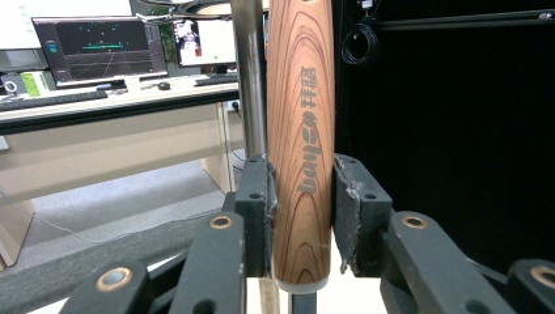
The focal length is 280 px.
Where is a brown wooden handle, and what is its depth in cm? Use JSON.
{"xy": [301, 94], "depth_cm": 9.3}
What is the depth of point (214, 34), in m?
1.817
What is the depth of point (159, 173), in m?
2.306
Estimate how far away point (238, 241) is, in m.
0.065
